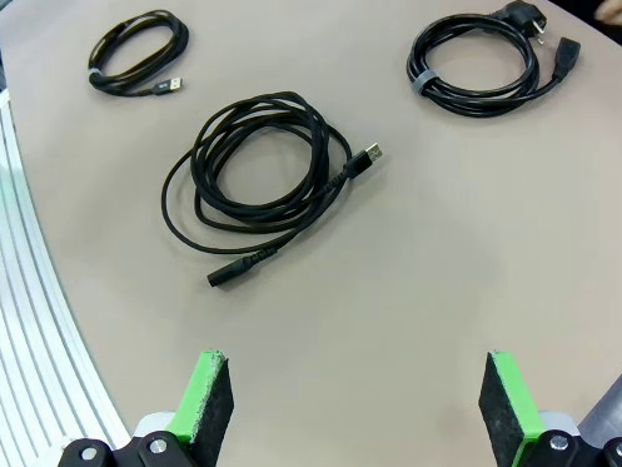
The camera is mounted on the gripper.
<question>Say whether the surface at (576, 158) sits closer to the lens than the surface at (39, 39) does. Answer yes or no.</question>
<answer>Yes.</answer>
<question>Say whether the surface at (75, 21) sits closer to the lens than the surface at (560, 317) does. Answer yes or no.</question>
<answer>No.</answer>
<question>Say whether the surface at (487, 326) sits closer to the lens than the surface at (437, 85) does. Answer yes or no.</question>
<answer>Yes.</answer>
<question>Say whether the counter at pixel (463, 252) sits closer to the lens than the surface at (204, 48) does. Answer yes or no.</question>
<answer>Yes.</answer>
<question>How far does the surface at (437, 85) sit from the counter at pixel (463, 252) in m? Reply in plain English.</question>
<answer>Roughly 0.156 meters in a straight line.</answer>
